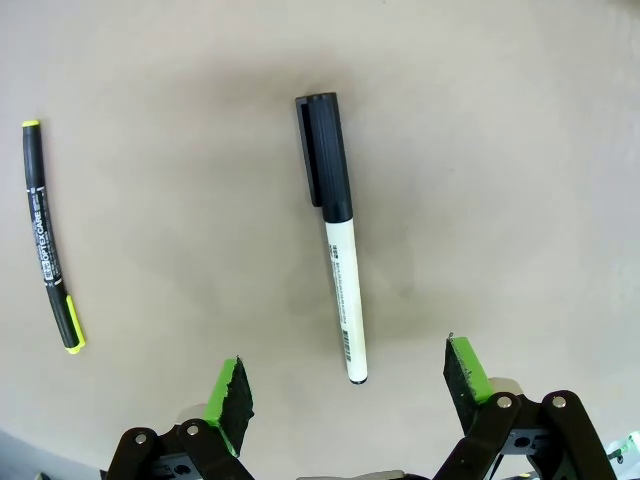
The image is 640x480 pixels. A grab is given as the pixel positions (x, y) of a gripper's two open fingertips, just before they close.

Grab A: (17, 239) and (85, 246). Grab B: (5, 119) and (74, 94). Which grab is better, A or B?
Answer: A

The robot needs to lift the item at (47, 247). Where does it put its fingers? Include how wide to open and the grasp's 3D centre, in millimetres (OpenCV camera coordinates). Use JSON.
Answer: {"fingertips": [[30, 245], [68, 247]], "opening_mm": 31, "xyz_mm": [-146, 2, 157]}

